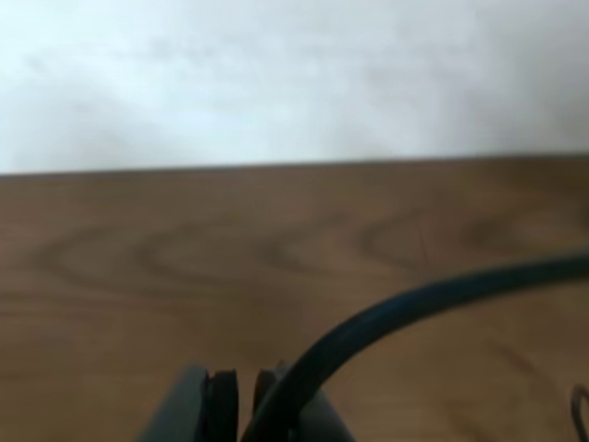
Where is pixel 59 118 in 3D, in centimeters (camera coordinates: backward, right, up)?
(-51.7, -21.2, 9.3)

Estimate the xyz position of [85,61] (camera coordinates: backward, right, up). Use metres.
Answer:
(-0.473, -0.173, 0.132)

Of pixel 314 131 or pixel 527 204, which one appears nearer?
pixel 314 131

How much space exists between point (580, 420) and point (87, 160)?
1.586 ft

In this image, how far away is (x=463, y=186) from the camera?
63.3cm

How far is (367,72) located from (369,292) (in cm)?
19.6

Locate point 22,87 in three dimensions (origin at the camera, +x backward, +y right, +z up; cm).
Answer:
(-48.2, -23.1, 11.3)

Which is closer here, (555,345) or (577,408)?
(577,408)

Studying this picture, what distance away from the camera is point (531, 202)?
633 mm

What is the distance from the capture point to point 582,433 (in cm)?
49.1

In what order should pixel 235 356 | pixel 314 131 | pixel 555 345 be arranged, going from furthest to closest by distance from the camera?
pixel 314 131 > pixel 555 345 > pixel 235 356

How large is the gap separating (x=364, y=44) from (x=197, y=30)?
0.472ft

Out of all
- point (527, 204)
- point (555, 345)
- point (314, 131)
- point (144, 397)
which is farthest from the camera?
point (527, 204)

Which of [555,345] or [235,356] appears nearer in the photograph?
[235,356]

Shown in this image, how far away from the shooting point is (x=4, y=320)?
1.556ft

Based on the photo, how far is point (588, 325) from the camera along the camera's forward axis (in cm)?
55.2

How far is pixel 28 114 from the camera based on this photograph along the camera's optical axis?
0.507 metres

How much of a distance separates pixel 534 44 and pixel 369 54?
0.499 ft

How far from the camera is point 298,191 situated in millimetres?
599

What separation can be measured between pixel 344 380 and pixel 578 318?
0.227 meters

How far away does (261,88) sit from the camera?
1.738ft

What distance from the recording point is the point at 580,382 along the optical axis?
517 mm

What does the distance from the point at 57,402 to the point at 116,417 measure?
4.6cm
